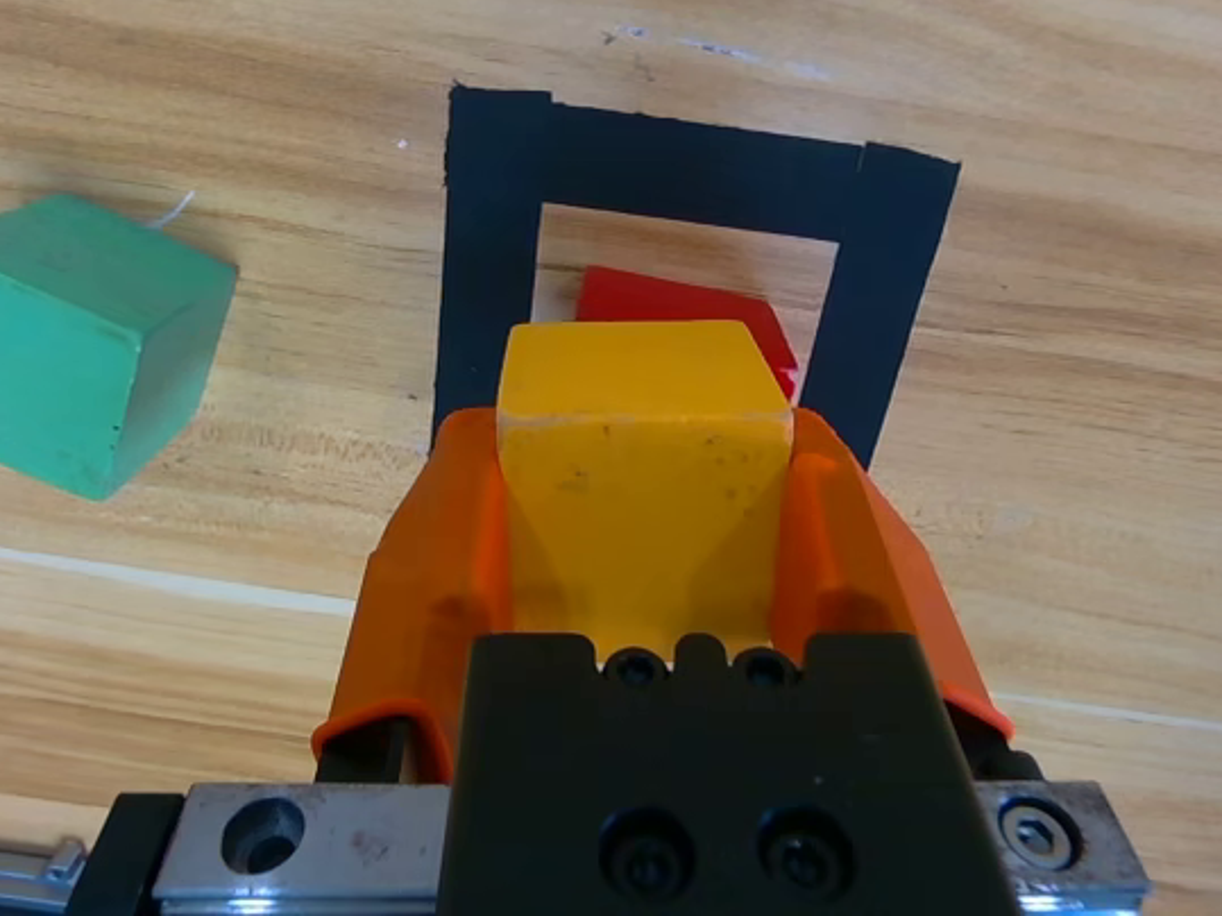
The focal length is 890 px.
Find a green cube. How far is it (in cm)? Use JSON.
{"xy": [66, 320], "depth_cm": 15.7}
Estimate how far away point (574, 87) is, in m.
0.175
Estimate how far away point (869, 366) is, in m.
0.196
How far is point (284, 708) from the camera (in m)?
0.246
